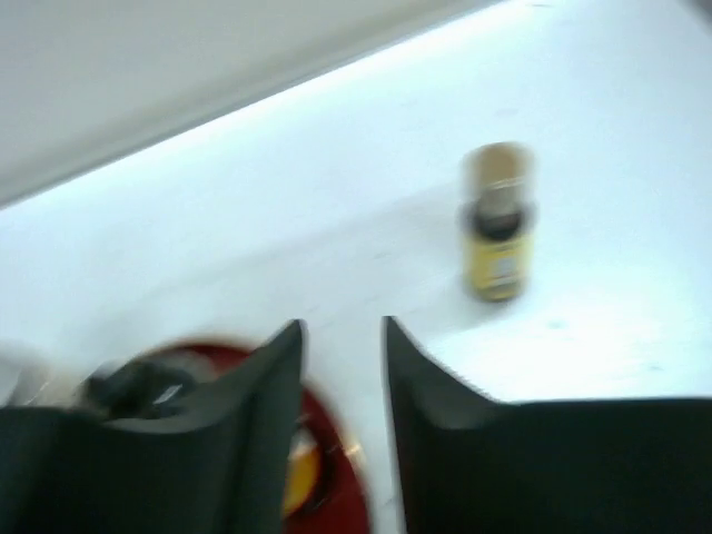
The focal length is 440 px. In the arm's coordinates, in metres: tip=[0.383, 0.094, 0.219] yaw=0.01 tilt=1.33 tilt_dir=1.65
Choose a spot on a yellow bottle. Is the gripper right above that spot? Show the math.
Yellow bottle: pixel (497, 217)
Spot straight below the gripper: (431, 410)
Gap right in the image ≈ 0.062 m
Gap up in the image ≈ 0.081 m
Image right, in the arm's axes = (cos(yaw), sin(yaw)) = (cos(0.01), sin(0.01)) = (1.000, 0.010)
Image up, in the arm's axes = (-sin(yaw), cos(yaw)) = (-0.010, 1.000)
Move = gap right × image right + gap up × image up = 0.062 × (1.000, 0.010) + 0.081 × (-0.010, 1.000) = (0.061, 0.082) m
New position = tip + move = (0.383, 0.094) + (0.061, 0.082) = (0.444, 0.176) m
Distance to move = √(0.061² + 0.082²) = 0.102 m
Lined up (within 0.02 m)? 0.102 ≥ 0.02, so no
